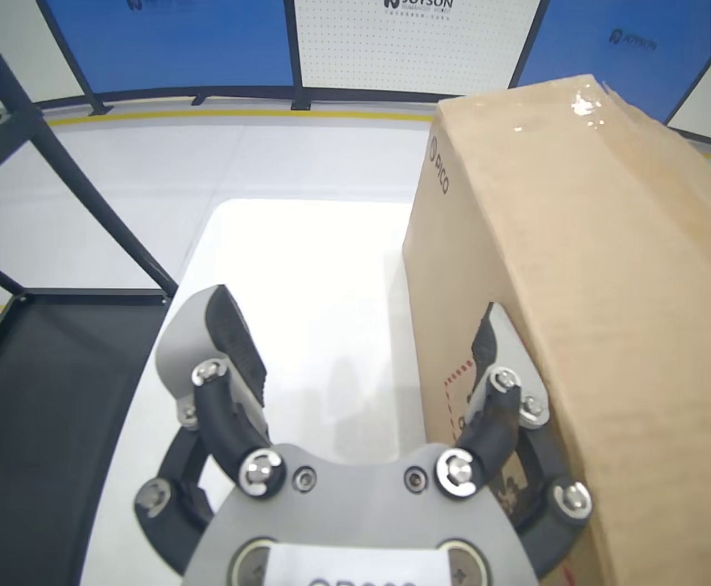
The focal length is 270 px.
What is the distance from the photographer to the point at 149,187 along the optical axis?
129.6cm

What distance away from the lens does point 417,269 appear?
254 mm

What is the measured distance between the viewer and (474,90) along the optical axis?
6.025ft

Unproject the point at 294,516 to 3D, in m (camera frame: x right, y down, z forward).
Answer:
(-0.014, 0.046, 0.052)

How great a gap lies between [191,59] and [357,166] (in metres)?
1.323

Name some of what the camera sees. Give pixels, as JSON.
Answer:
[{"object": "box", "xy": [555, 267]}]

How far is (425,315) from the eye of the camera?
0.228 m

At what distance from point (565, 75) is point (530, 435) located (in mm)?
2660

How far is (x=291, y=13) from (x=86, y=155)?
1.451 m

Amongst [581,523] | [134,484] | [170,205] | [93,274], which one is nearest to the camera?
[581,523]

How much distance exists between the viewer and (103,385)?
16.53 inches

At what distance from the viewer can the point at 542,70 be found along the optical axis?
170.2cm

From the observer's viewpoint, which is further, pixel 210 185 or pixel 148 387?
pixel 210 185

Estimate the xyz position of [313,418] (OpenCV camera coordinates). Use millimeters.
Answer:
(-43, 108, 226)

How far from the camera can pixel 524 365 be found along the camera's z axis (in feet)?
0.295

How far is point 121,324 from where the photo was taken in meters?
0.483

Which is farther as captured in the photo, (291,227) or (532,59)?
(532,59)

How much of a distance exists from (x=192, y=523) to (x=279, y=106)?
236.0cm
